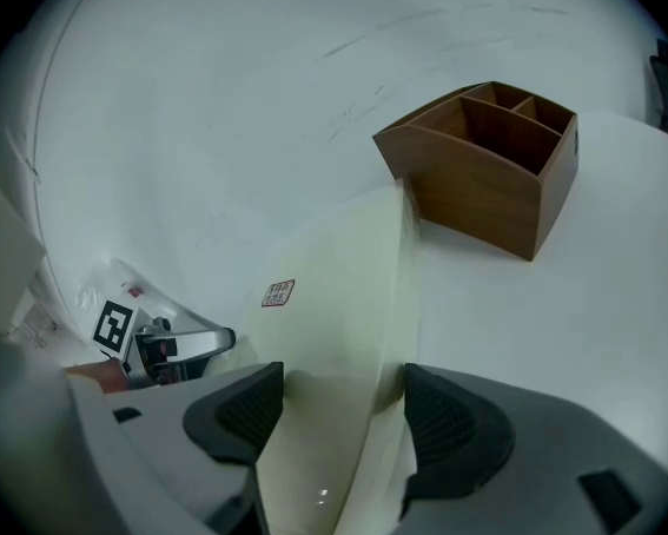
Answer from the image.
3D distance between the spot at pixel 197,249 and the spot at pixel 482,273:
30.5 inches
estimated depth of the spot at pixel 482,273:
5.1 inches
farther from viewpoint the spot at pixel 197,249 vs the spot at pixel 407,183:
the spot at pixel 197,249
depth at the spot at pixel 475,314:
4.6 inches
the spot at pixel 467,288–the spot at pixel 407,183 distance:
4.6 inches
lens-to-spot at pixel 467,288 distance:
5.2 inches
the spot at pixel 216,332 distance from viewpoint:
6.3 inches
